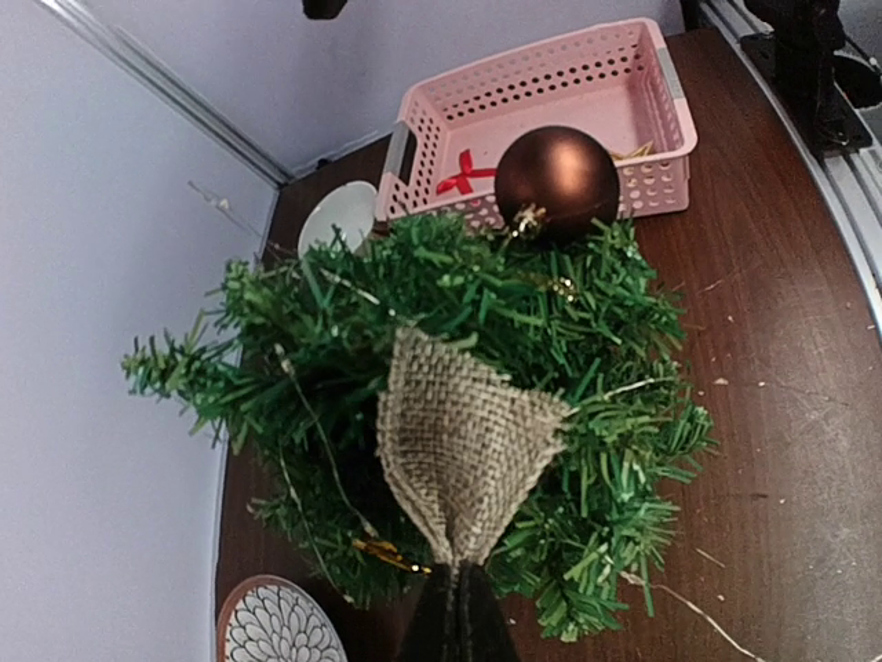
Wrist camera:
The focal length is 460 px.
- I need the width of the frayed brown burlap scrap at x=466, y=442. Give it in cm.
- 3.5 centimetres
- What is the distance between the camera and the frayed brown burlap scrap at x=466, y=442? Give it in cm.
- 9.0 centimetres
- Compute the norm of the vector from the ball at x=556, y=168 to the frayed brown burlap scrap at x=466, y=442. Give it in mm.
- 105 millimetres
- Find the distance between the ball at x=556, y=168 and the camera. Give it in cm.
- 15.0 centimetres
